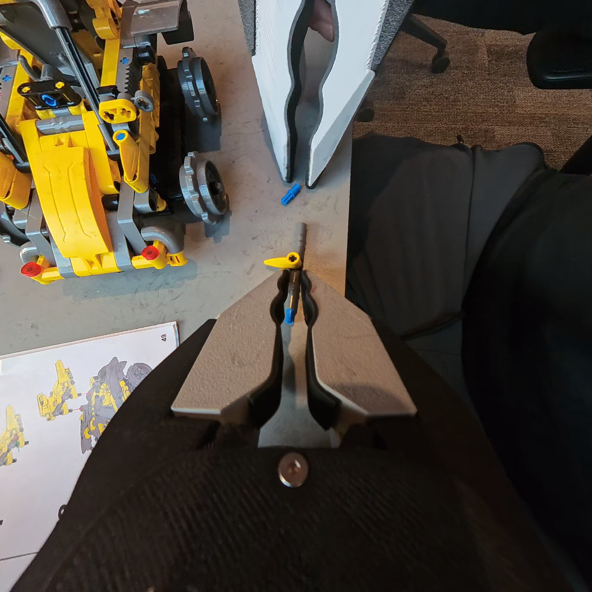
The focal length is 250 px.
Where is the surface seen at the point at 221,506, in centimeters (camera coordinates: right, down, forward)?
(-1.3, 3.8, 4.5)

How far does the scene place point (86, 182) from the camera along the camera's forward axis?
120 mm

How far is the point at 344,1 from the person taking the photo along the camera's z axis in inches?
4.50

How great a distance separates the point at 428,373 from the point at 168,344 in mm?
136

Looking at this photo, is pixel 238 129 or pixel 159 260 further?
pixel 238 129

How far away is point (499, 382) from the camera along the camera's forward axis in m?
0.195

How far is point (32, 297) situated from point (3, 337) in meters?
0.028

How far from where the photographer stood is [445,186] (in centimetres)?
26.1

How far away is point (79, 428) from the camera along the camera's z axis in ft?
0.456

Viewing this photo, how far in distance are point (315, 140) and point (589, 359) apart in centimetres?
19.9

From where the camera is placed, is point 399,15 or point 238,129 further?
point 238,129

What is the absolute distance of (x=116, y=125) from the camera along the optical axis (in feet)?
0.391

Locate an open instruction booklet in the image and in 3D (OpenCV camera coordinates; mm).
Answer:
[64,384], at (-135, 52, 145)

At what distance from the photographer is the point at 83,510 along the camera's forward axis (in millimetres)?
47

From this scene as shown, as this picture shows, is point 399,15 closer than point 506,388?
Yes

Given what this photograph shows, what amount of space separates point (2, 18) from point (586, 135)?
154.8 centimetres

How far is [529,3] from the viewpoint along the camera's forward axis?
203 mm

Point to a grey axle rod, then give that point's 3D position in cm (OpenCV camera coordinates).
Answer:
[299,237], at (0.2, -3.8, 15.9)

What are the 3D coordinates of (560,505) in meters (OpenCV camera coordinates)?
(0.178, 0.141, 0.167)
